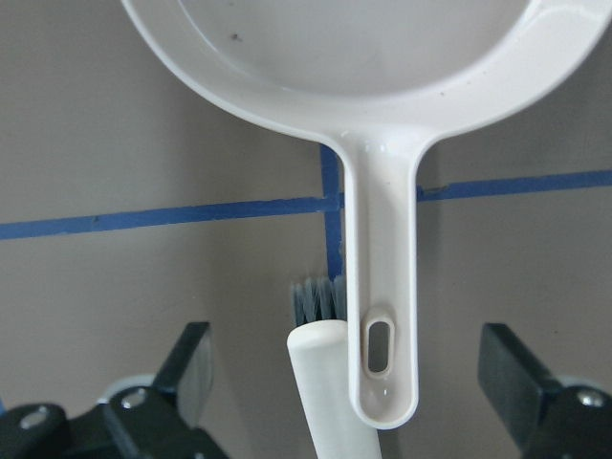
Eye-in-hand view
Q: distance from camera to the spot at pixel x=554, y=365?
a: 519 millimetres
b: 308 millimetres
A: b
Q: distance from camera to the spot at pixel x=163, y=184?
a: 261 millimetres
b: 133 millimetres
A: a
Q: distance from camera to the spot at pixel x=596, y=151?
a: 387 millimetres
b: 271 millimetres
A: b
Q: distance from camera to the spot at pixel x=17, y=89?
a: 361 millimetres
b: 163 millimetres
c: 109 millimetres
d: 242 millimetres
A: d
Q: distance from camera to the spot at pixel x=331, y=61?
a: 128 millimetres
b: 241 millimetres
c: 68 millimetres
A: b
Q: distance from camera to the spot at pixel x=168, y=400?
a: 207 millimetres
b: 856 millimetres
c: 421 millimetres
d: 102 millimetres
A: d
Q: Based on this photo, what's the distance between the spot at pixel x=596, y=151 and the spot at pixel x=168, y=400?
a: 445 millimetres
b: 179 millimetres
c: 282 millimetres
d: 114 millimetres
A: c
